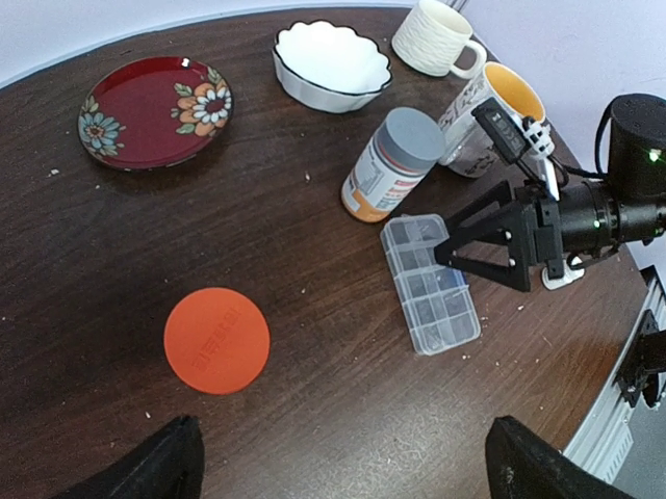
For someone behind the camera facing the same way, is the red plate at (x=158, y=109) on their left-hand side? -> yes
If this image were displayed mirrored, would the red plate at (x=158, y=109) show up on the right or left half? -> right
